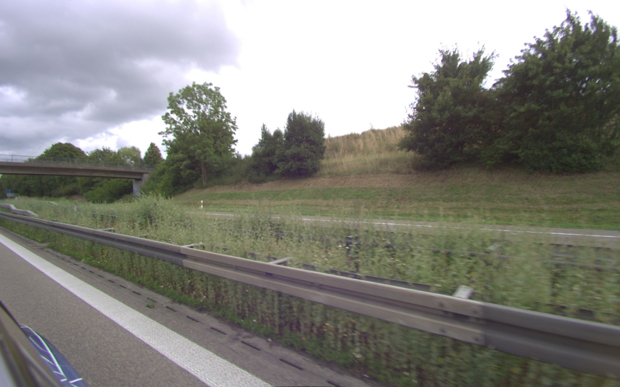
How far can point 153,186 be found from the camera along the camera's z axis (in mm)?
56852

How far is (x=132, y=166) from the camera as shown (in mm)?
75456

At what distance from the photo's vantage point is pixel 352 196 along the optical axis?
23.3 m

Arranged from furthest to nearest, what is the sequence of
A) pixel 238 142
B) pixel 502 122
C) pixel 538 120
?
pixel 238 142, pixel 502 122, pixel 538 120

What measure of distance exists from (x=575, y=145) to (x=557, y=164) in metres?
1.11

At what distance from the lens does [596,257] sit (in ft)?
10.8

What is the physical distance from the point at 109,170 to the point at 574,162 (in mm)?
65094

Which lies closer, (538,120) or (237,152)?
(538,120)

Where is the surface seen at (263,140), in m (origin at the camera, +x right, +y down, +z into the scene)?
(-4.27, -5.24, 33.07)

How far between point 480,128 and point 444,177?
3519 millimetres

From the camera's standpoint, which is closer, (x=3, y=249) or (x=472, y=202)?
(x=3, y=249)

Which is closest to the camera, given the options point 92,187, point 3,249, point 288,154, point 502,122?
point 3,249

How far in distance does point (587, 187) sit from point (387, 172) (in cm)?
1144

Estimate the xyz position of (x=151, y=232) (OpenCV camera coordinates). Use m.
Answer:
(-4.65, 1.17, 9.73)

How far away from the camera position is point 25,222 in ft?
42.9

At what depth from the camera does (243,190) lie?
3352 centimetres

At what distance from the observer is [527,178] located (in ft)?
57.2

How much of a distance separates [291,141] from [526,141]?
58.0ft

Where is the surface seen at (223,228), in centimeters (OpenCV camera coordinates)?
(-195, 84, 775)

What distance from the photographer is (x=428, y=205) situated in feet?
62.1

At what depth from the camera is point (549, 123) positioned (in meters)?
15.6

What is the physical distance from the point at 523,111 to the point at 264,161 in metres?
21.8

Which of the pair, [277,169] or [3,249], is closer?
[3,249]
